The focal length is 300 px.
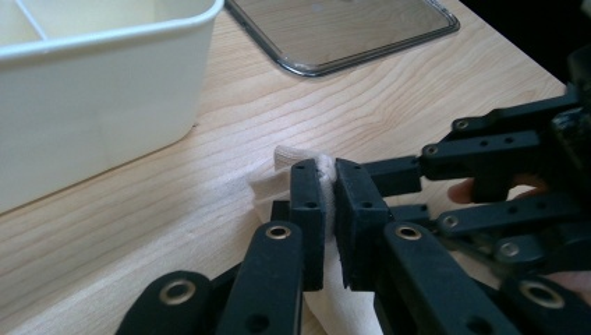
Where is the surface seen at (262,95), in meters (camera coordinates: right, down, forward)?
(-0.021, -0.048, 0.204)

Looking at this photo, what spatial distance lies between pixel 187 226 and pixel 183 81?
6.6cm

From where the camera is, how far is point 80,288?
11.6cm

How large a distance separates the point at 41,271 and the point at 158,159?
6.5 centimetres

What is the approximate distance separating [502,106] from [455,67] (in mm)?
63

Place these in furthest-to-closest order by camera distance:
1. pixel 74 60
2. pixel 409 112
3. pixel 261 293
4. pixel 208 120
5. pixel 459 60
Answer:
pixel 459 60 > pixel 409 112 > pixel 208 120 > pixel 74 60 > pixel 261 293

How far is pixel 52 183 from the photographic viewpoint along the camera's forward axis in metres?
0.122

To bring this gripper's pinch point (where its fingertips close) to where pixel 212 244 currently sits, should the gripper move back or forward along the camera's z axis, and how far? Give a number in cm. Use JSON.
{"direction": "forward", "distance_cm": 2.9}

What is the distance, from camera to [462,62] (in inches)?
13.26

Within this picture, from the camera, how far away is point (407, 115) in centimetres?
24.7

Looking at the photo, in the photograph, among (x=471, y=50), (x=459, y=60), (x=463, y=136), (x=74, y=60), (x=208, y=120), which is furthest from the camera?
(x=471, y=50)

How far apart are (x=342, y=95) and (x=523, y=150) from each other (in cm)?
12.8

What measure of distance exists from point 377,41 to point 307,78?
112mm

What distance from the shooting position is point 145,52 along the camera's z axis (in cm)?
10.0

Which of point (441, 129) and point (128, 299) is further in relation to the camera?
point (441, 129)

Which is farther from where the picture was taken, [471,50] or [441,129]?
[471,50]

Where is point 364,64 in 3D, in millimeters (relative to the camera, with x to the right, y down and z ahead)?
(62, -90, 267)

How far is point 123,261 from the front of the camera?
0.412ft

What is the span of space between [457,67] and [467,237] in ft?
0.889

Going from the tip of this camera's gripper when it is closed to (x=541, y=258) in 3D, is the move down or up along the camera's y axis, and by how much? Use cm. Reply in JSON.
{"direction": "down", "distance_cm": 2.6}

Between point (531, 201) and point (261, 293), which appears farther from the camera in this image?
point (531, 201)

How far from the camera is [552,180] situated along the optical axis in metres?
0.129

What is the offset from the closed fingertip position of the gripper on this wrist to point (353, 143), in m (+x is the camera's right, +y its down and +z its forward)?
(0.030, -0.023, 0.096)

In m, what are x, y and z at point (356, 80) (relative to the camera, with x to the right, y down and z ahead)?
(0.051, -0.072, 0.249)

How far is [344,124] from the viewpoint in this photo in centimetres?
21.5

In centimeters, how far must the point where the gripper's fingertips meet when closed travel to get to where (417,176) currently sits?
6.2

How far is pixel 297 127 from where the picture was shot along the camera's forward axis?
19.9 centimetres
